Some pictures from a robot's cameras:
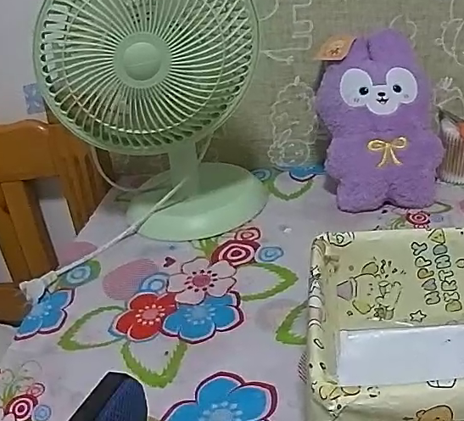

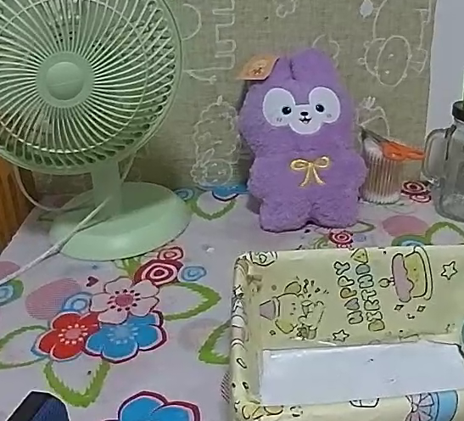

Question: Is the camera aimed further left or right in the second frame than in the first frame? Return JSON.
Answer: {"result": "right"}

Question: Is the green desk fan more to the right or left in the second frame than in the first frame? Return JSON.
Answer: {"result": "left"}

